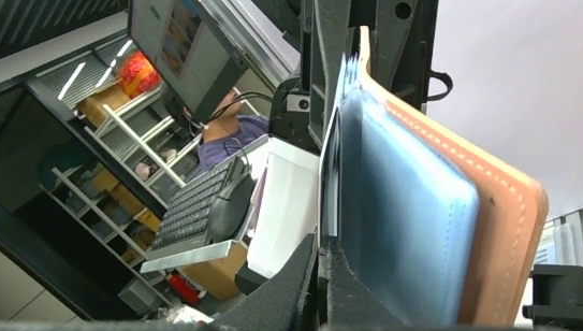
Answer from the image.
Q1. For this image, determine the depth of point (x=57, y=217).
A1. 433.1 cm

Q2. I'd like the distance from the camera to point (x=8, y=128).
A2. 438.5 cm

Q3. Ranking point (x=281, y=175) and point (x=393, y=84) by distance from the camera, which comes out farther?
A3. point (x=281, y=175)

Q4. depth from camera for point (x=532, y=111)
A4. 62.0 cm

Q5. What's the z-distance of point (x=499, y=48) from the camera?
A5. 59.6 cm

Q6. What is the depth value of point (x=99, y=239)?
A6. 445.3 cm

